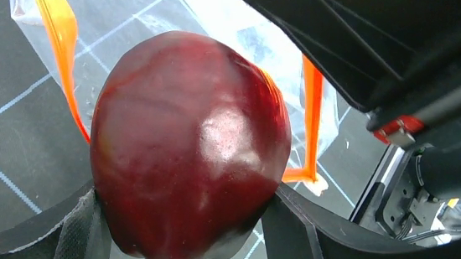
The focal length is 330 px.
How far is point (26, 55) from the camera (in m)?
0.24
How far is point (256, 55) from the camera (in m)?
0.33
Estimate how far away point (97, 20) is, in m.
0.27
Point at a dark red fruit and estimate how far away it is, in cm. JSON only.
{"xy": [191, 142], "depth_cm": 9.8}
